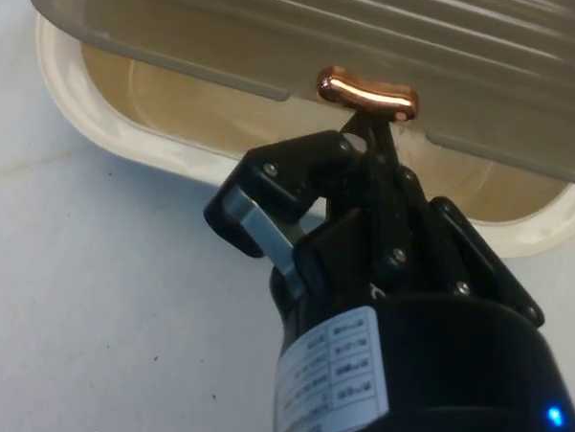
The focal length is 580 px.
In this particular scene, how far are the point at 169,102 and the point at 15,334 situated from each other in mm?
222

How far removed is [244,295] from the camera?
476mm

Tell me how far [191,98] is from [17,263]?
0.624 ft

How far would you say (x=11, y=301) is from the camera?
465 mm

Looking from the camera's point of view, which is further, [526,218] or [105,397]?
[105,397]

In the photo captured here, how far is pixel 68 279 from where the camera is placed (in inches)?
18.39

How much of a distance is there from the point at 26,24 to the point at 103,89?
166mm

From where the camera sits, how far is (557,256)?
1.604 feet

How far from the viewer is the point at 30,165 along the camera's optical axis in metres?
0.460

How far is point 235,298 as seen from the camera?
47.6 centimetres

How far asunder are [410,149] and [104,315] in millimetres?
281

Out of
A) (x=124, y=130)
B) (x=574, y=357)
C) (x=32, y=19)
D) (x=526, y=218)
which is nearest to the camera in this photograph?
(x=124, y=130)

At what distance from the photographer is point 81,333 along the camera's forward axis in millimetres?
470

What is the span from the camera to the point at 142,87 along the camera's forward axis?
1.488 feet

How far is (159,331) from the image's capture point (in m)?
0.474

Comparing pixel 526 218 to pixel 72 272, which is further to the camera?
pixel 72 272

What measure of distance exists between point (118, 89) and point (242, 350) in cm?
22.6

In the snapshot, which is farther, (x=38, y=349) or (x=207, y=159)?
(x=38, y=349)

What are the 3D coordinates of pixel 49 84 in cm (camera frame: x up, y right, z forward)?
(7.0, -12.8, 31.6)

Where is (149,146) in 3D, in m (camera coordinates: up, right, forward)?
(0.039, -0.077, 0.325)

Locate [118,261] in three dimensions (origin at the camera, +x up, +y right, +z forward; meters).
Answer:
(-0.036, -0.136, 0.468)

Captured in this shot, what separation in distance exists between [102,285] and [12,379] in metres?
0.104

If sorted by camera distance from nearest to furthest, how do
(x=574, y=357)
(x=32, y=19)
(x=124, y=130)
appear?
(x=124, y=130), (x=32, y=19), (x=574, y=357)
